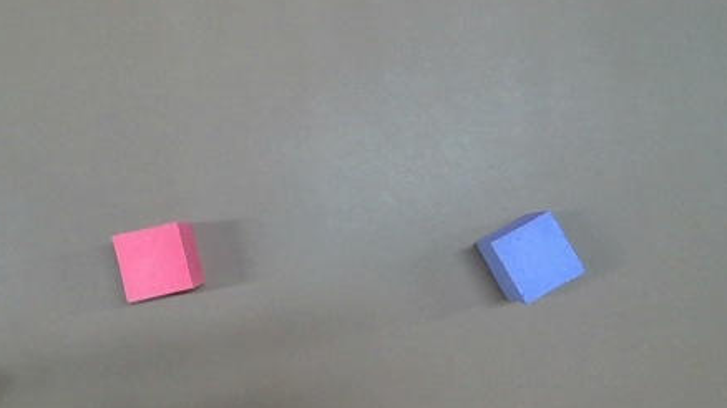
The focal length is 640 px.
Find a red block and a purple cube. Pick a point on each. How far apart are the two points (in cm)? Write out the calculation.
Red block: at (158, 259), depth: about 55.1 cm
Purple cube: at (531, 259), depth: about 54.7 cm
Offset across the image: about 31.9 cm
Depth offset = 55.1 - 54.7 = 0.4 cm
Distance = sqrt(offset across the image^2 + depth offset^2) = sqrt(31.9^2 + 0.4^2) = 31.9 cm
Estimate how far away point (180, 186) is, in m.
0.611
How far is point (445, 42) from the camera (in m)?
0.600
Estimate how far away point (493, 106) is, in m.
0.601
